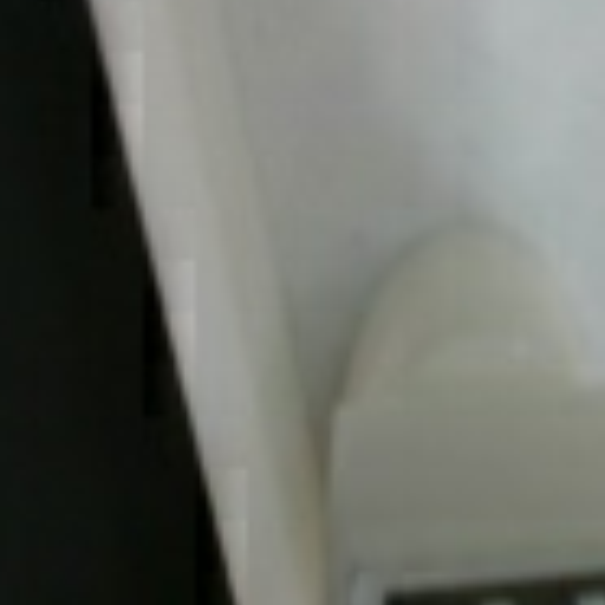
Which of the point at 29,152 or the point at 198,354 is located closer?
the point at 198,354

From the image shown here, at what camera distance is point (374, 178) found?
0.129 m

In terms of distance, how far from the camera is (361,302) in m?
0.131

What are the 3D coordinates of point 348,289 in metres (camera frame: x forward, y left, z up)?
(0.131, -0.006, 0.001)

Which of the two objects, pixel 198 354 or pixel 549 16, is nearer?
pixel 198 354

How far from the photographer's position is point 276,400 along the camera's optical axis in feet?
0.377

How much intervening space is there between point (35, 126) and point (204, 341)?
0.123ft

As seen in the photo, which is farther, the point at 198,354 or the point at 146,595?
the point at 146,595

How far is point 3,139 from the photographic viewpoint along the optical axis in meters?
0.131

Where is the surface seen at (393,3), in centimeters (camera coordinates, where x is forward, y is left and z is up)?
(12.5, -1.1, 2.0)

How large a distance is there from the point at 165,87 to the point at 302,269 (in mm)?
34

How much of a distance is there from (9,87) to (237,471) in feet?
0.144

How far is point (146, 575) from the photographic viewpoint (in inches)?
5.49

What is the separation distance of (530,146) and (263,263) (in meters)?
0.034

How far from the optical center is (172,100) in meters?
0.101

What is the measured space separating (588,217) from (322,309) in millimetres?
35

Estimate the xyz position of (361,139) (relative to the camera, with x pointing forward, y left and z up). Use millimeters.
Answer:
(128, -7, 11)

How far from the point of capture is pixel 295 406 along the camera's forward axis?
0.128m

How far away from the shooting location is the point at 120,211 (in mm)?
132

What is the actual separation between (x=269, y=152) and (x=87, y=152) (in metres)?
0.022

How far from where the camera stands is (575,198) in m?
0.128
